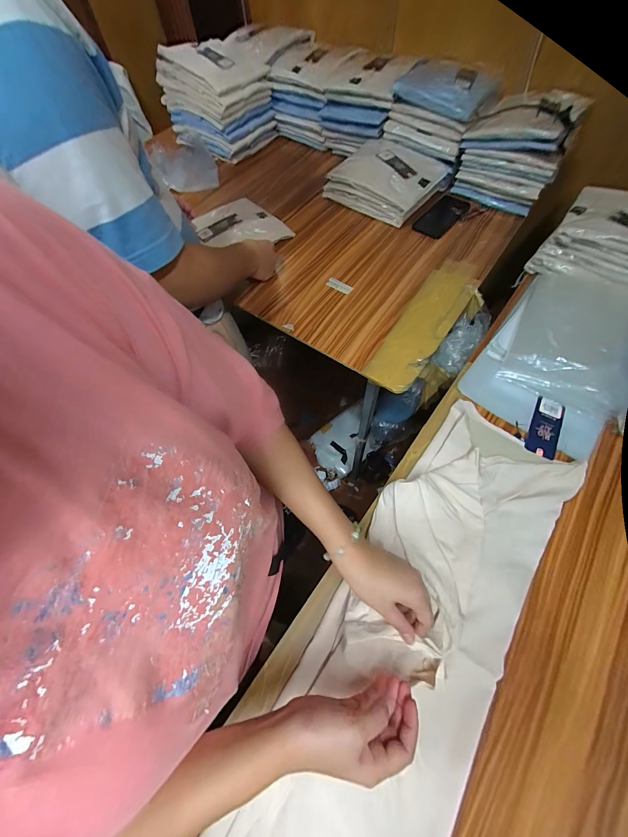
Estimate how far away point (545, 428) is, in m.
0.507
